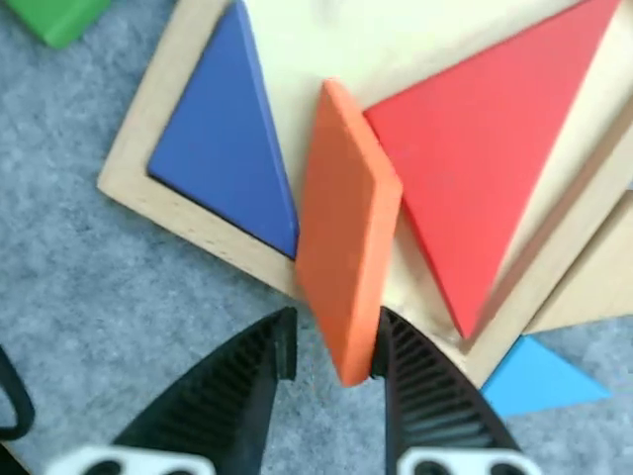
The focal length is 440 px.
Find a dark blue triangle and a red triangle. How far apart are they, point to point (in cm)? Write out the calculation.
Dark blue triangle: at (223, 143), depth ≈ 11.1 cm
Red triangle: at (485, 168), depth ≈ 11.3 cm
Gap across the image ≈ 6.6 cm
Depth gap = 11.3 - 11.1 = 0.2 cm
Distance = sqrt(gap across the image^2 + depth gap^2) = sqrt(6.6^2 + 0.2^2) = 6.6 cm
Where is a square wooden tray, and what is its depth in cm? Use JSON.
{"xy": [199, 238], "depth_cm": 11.8}
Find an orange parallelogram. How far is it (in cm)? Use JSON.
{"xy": [346, 248], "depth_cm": 9.9}
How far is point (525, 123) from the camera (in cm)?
11.1
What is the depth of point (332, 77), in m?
0.115
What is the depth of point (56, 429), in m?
0.140
